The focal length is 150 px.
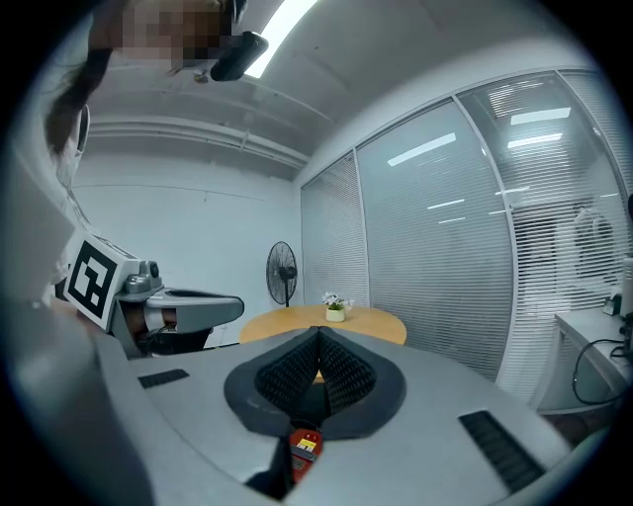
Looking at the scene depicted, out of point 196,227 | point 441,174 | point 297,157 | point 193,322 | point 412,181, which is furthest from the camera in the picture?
point 297,157

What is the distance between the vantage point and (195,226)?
1.503 m

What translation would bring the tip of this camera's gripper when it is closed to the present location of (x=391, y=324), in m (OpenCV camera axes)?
(0.428, 0.363, 0.680)

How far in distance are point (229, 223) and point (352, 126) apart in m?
1.950

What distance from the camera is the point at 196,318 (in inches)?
4.34

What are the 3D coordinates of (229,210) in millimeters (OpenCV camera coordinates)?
(-1208, -586, 1770)

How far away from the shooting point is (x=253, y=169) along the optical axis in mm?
2010

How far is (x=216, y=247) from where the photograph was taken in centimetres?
163.5

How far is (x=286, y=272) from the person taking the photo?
5.899ft

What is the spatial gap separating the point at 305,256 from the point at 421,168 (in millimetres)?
1676

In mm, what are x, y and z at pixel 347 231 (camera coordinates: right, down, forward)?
(279, -233, 1483)

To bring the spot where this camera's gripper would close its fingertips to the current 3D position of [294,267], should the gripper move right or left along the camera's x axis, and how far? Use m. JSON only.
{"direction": "left", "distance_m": 0.324}

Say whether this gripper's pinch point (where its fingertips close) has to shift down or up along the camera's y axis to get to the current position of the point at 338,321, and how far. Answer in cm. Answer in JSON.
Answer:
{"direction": "down", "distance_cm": 37.5}

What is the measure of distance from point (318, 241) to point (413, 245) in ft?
3.652

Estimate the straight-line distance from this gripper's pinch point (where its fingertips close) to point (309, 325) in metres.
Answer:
0.842

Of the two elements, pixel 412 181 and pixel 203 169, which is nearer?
pixel 412 181

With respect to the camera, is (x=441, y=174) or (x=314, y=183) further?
(x=314, y=183)

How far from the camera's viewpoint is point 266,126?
1968 mm

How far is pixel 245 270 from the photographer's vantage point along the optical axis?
71.47 inches

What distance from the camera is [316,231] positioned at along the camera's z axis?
6.222 ft

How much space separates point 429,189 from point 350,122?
132.0 centimetres

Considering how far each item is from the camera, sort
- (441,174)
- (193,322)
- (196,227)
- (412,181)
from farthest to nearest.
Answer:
1. (196,227)
2. (412,181)
3. (441,174)
4. (193,322)

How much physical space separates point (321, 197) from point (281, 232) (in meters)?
0.795

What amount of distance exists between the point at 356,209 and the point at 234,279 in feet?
5.456

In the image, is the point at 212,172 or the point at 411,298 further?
the point at 212,172

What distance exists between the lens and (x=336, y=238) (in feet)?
5.266

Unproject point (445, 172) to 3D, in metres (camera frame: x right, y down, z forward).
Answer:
(0.874, -0.575, 0.773)
